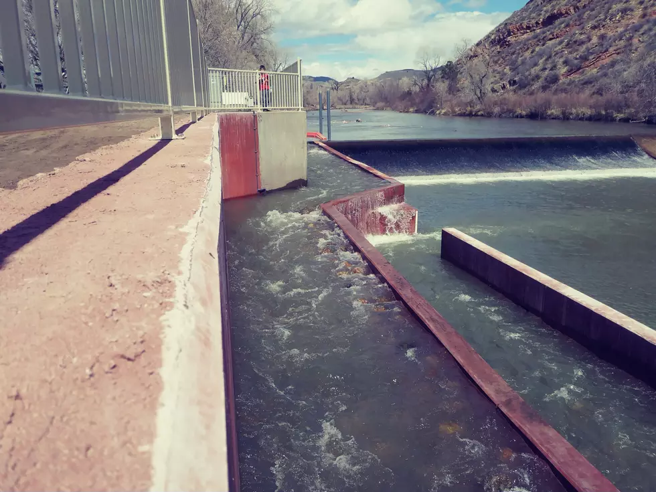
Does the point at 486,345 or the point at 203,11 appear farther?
the point at 203,11

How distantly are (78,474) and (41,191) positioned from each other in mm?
2633

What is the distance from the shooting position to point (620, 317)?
5.62 meters

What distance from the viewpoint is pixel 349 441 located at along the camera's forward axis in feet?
10.9

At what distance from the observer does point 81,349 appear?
934mm

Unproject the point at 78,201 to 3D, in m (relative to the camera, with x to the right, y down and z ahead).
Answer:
(-1.25, -0.22, 2.44)

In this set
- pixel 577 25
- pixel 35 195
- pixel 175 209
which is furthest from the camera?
pixel 577 25

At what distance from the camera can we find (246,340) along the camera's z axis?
4.80m

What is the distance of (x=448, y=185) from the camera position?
17.4 metres

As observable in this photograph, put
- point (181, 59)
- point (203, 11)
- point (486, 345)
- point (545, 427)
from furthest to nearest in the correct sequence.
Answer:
1. point (203, 11)
2. point (181, 59)
3. point (486, 345)
4. point (545, 427)

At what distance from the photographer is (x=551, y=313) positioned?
21.4 feet

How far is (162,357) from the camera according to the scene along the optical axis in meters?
0.88

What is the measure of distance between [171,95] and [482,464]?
499cm

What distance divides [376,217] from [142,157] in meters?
6.49

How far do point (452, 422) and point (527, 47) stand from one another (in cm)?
7964

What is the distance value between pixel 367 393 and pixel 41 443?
3.35 metres

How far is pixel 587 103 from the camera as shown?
34688mm

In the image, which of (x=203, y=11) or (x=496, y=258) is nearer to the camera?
(x=496, y=258)

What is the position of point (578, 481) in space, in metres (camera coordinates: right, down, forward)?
(1.40, 1.31, 2.72)

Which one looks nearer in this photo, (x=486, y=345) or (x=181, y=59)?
(x=486, y=345)

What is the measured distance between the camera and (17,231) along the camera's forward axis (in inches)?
72.7

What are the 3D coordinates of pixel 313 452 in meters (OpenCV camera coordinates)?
(-0.09, 1.36, 3.21)

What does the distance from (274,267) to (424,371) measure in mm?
3174
